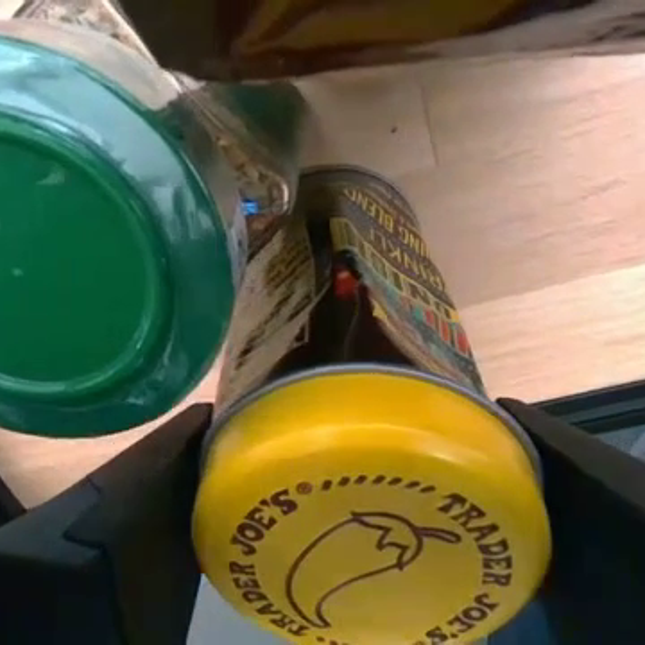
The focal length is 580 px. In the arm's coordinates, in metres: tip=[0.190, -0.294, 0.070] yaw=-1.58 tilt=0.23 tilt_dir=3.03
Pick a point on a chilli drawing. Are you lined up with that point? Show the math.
Chilli drawing: pixel (400, 534)
Where the gripper would land: (345, 430)
Error right in the picture ≈ 0.004 m
Error up in the picture ≈ 0.016 m (measured in the arm's xy plane; from this camera angle, the point appears below the landing spot)
Picture right, in the arm's axes = (cos(yaw), sin(yaw)) = (cos(-1.58), sin(-1.58)) = (-0.009, -1.000)
Picture up, in the arm's axes = (-sin(yaw), cos(yaw)) = (1.000, -0.009)
Move = error right * picture right + error up * picture up = 0.004 * (-0.009, -1.000) + 0.016 * (1.000, -0.009) = (0.016, -0.004) m
New position = tip + move = (0.190, -0.294) + (0.016, -0.004) = (0.206, -0.298) m
Length of the move = sqrt(0.016^2 + (-0.004)^2) = 0.016 m
Lined up (within 0.02 m)? 0.016 < 0.02, so yes
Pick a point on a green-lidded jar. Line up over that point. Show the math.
Green-lidded jar: pixel (22, 214)
Where the gripper would land: (345, 430)
Error right in the picture ≈ -0.036 m
Error up in the picture ≈ 0.054 m
Picture right, in the arm's axes = (cos(yaw), sin(yaw)) = (cos(-1.58), sin(-1.58)) = (-0.009, -1.000)
Picture up, in the arm's axes = (-sin(yaw), cos(yaw)) = (1.000, -0.009)
Move = error right * picture right + error up * picture up = -0.036 * (-0.009, -1.000) + 0.054 * (1.000, -0.009) = (0.054, 0.036) m
New position = tip + move = (0.190, -0.294) + (0.054, 0.036) = (0.244, -0.258) m
Length of the move = sqrt(0.054^2 + 0.036^2) = 0.065 m
Already lined up (within 0.02 m)? 0.065 >= 0.02, so no
